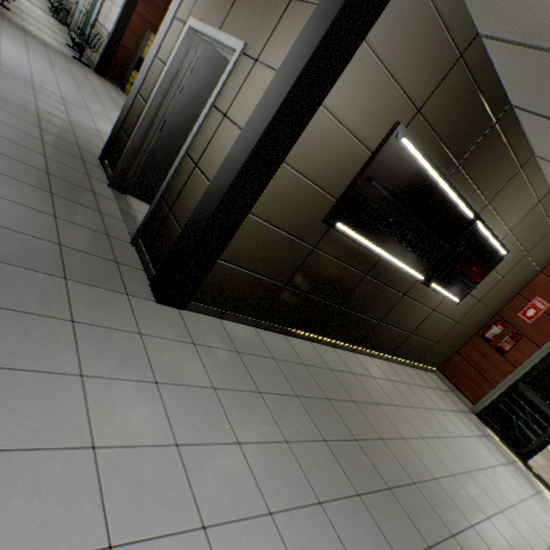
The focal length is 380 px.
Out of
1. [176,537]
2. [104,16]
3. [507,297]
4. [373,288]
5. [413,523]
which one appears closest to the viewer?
[176,537]

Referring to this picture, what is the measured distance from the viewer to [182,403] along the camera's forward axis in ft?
8.37

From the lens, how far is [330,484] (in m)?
2.78

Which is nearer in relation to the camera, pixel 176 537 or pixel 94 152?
pixel 176 537

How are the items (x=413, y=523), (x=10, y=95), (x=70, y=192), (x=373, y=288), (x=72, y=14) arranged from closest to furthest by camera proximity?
1. (x=413, y=523)
2. (x=70, y=192)
3. (x=373, y=288)
4. (x=10, y=95)
5. (x=72, y=14)

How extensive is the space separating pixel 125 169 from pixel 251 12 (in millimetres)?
2404

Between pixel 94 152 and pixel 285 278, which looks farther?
pixel 94 152

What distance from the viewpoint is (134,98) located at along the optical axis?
533 cm

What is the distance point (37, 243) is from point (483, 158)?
177 inches

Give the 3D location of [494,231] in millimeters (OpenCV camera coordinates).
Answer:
(2995, -557, 5410)

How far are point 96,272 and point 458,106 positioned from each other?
11.8ft

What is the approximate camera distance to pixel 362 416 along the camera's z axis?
4.07m

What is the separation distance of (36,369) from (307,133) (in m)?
2.54

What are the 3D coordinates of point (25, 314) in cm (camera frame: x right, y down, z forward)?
(-157, 26, 236)

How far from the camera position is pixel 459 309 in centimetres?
640

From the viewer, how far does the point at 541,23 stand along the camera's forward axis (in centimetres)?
277

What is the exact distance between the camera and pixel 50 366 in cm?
215

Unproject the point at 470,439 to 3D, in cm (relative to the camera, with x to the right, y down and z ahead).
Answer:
(294, 250, 564)

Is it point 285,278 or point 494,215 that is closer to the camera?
point 285,278

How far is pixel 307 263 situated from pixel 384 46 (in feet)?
6.32

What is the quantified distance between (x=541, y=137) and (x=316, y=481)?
4107 mm

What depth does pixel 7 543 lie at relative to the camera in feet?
4.40

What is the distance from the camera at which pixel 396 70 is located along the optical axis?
10.6 ft
